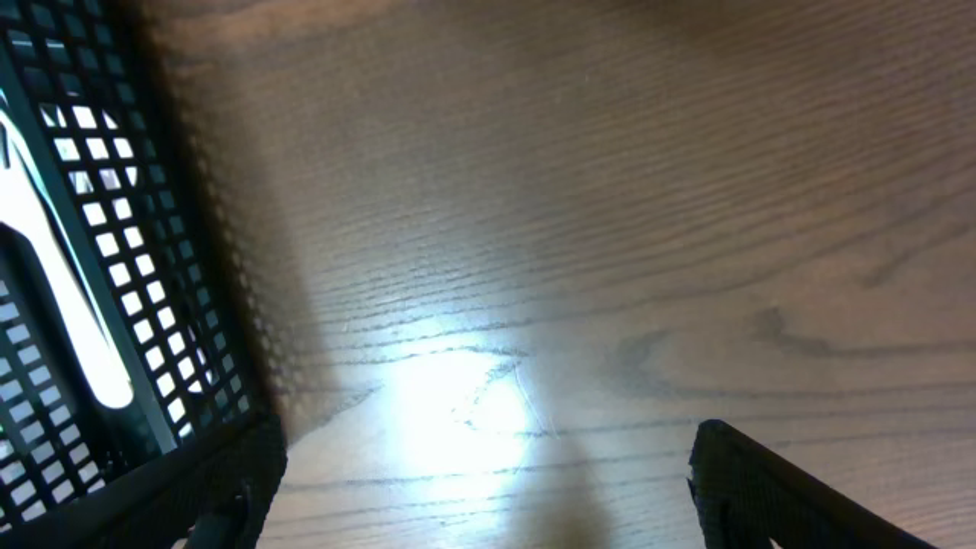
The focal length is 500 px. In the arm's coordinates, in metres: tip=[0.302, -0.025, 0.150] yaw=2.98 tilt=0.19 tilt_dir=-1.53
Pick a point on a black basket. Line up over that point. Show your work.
Black basket: at (93, 150)
Spot straight below the gripper: (497, 263)
Gap right in the image: about -0.156 m
Gap up in the image: about 0.056 m
Image right, in the arm's axes = (cos(yaw), sin(yaw)) = (cos(2.98), sin(2.98)) = (-0.987, 0.161)
Image up, in the arm's axes = (-sin(yaw), cos(yaw)) = (-0.161, -0.987)
Move = gap right * image right + gap up * image up = -0.156 * (-0.987, 0.161) + 0.056 * (-0.161, -0.987) = (0.145, -0.080) m
New position = tip + move = (0.302, -0.025) + (0.145, -0.080) = (0.447, -0.105) m
Length of the move = sqrt(0.145^2 + (-0.080)^2) = 0.166 m
Lined up to begin with (within 0.02 m)? 0.166 >= 0.02, so no
